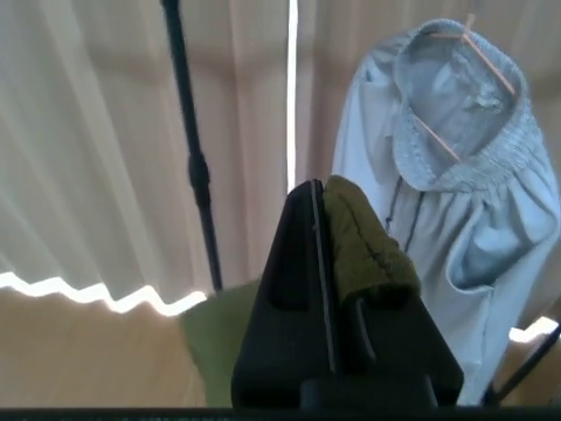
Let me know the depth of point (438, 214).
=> 49.5 centimeters
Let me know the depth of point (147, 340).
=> 123.7 centimeters
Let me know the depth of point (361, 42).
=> 66.4 centimeters
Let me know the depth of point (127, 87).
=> 78.1 centimeters
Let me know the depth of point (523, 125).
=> 37.0 centimeters
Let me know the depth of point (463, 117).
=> 49.3 centimeters
